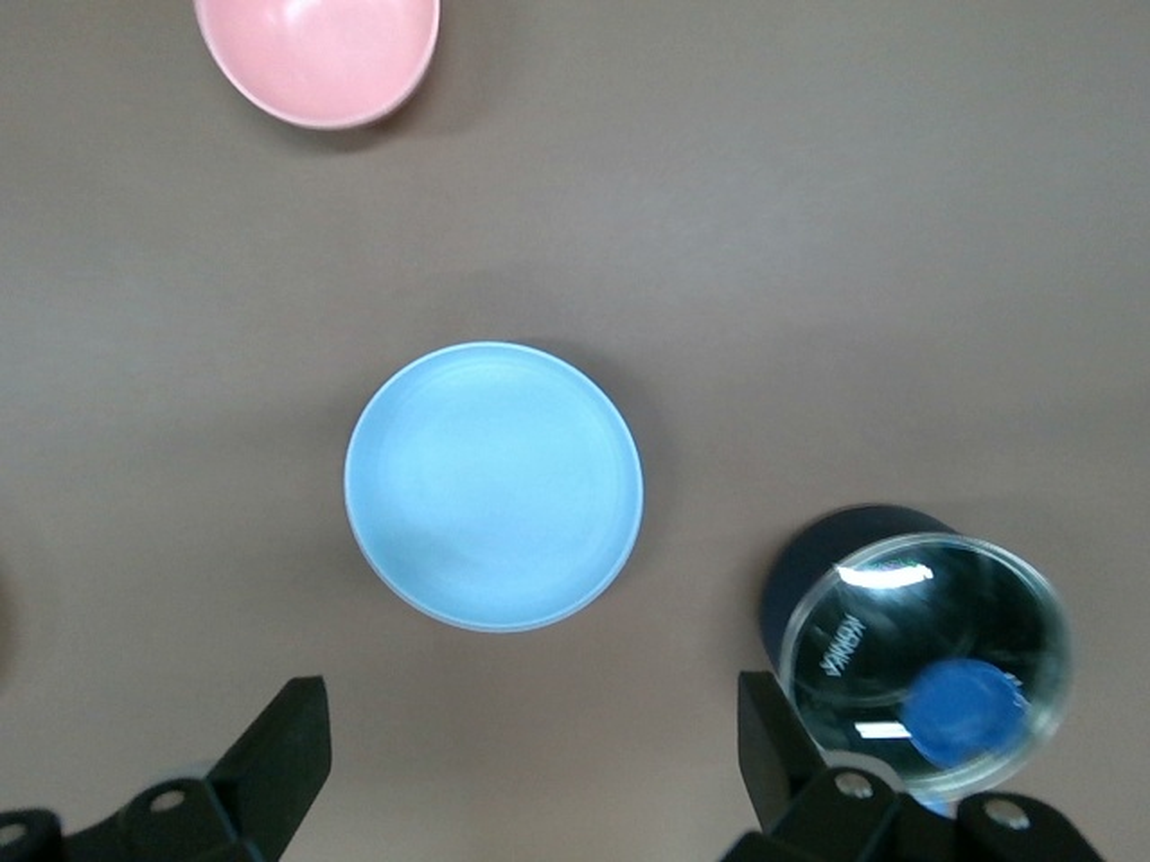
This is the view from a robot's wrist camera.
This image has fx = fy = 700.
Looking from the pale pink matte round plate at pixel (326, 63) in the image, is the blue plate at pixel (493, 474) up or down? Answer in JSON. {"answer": "down"}
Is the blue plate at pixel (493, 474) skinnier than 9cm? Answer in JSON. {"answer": false}
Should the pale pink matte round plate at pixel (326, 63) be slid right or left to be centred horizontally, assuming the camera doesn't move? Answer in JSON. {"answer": "right"}
